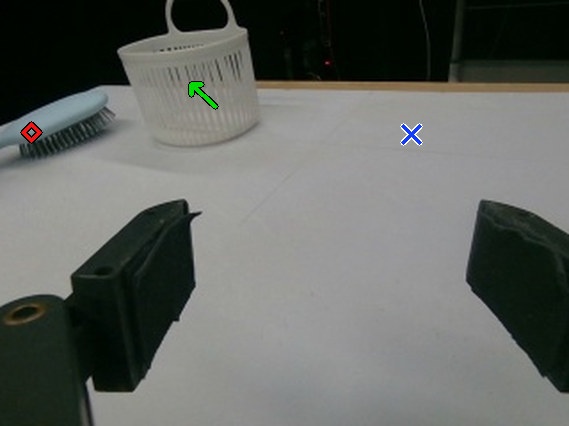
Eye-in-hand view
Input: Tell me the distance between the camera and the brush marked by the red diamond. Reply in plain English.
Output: Seen from the camera, the brush marked by the red diamond lies at a depth of 42.9 cm.
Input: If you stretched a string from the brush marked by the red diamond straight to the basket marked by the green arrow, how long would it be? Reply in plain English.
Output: A string stretched from the brush marked by the red diamond to the basket marked by the green arrow would measure 20.7 cm.
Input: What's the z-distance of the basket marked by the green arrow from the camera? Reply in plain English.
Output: The picture puts the basket marked by the green arrow at a depth of 35.4 cm.
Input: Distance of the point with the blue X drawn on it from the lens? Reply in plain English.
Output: From the lens, the point with the blue X drawn on it is about 34.9 cm away.
